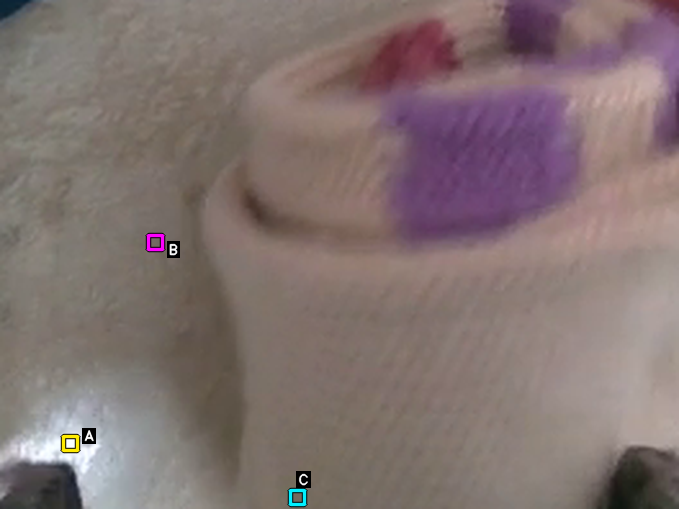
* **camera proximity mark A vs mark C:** mark C
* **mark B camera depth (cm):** 11.2
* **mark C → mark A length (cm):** 3.7
